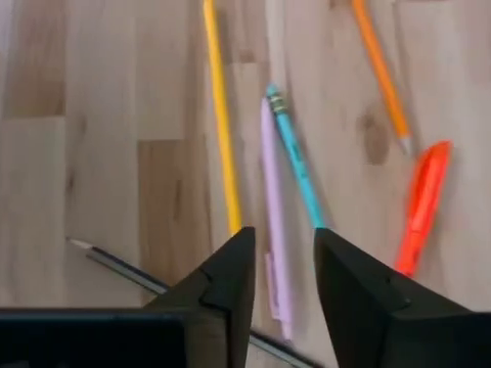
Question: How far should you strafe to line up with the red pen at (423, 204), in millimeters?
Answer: The TCP must translate sideways to align with the red pen at (423, 204), by 89 millimeters to the right.

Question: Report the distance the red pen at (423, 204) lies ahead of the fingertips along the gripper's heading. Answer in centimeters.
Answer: Moving straight along its axis, the tool tip reaches the level of the red pen at (423, 204) after 8.9 centimeters.

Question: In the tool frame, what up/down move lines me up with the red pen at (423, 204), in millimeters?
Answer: The up/down offset of the red pen at (423, 204) from the tool axis, in the tool frame, is 24 millimeters down.

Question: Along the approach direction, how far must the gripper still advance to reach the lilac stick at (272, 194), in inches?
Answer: Counting only the direction the gripper points, the lilac stick at (272, 194) is ahead of the jaw tips by 3.7 inches.

